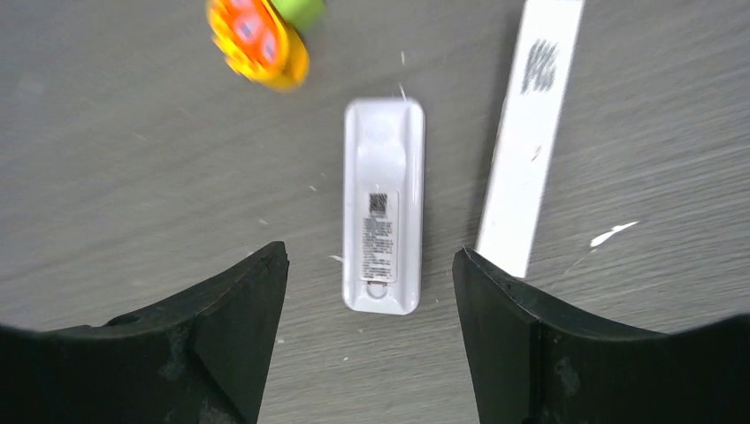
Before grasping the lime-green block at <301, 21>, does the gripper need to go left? Yes.
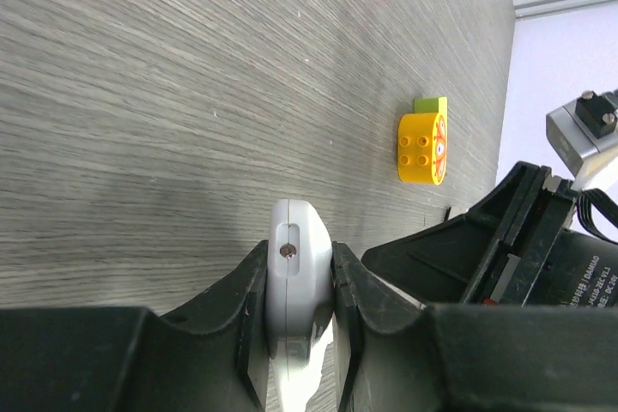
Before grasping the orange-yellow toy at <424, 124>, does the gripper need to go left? No.
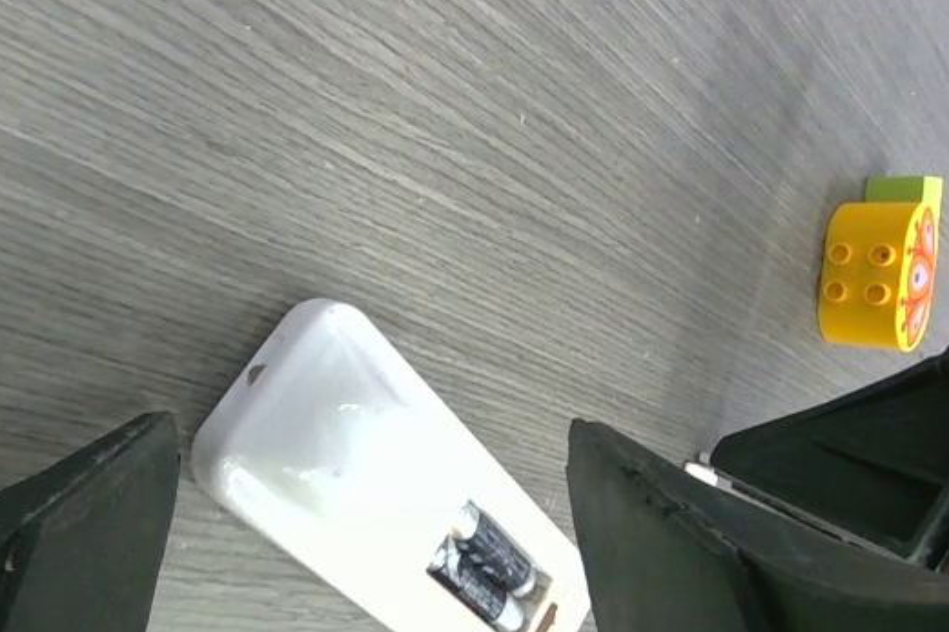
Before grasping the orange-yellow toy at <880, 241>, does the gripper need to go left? No.
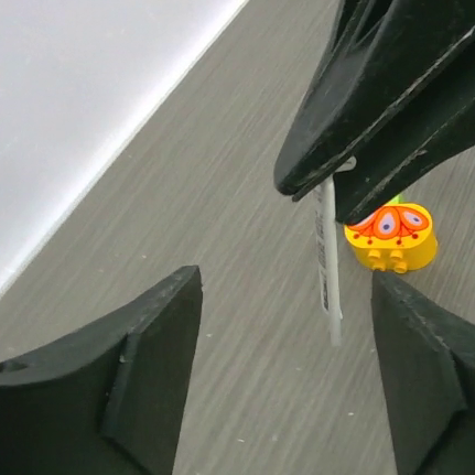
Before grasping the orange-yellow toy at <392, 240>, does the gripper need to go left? No.
